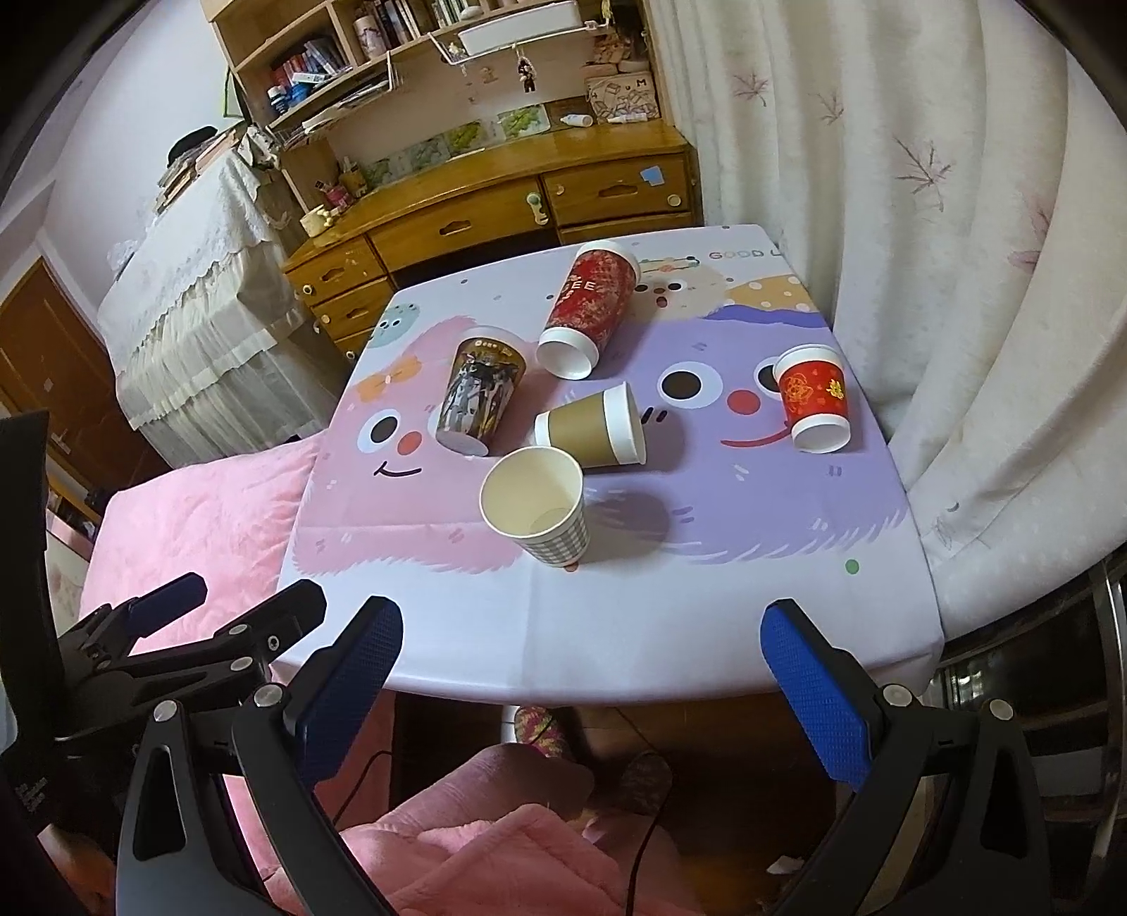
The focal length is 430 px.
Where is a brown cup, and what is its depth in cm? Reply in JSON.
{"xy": [592, 427], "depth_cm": 35.3}
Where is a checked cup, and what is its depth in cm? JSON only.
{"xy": [539, 504], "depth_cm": 34.5}
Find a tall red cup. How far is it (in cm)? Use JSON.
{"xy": [589, 307], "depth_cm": 43.3}
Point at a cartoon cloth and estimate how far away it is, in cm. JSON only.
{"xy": [677, 621], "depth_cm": 31.2}
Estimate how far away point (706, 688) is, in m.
0.28
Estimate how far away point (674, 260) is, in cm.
56.9
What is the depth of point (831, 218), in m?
0.42
